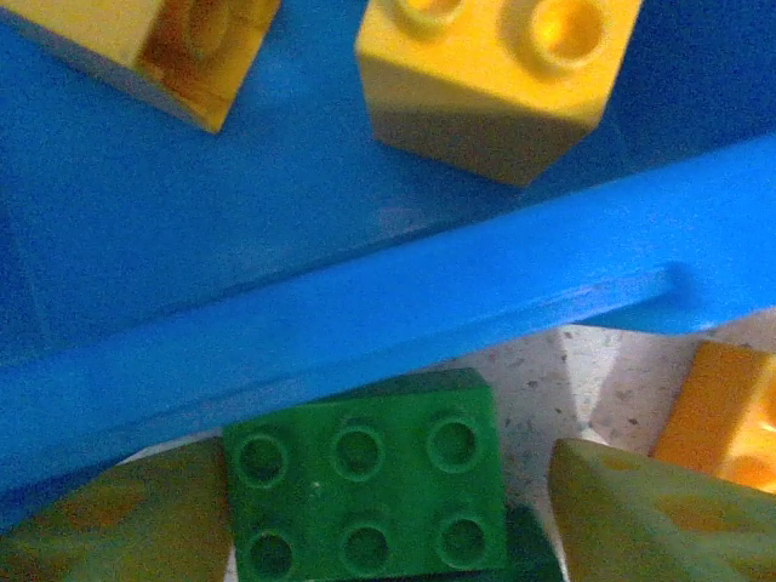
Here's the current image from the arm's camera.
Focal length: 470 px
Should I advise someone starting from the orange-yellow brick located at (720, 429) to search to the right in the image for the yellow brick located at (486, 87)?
no
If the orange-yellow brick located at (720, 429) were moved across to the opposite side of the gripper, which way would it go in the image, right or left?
left
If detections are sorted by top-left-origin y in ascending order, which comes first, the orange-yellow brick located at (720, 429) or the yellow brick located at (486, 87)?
the yellow brick
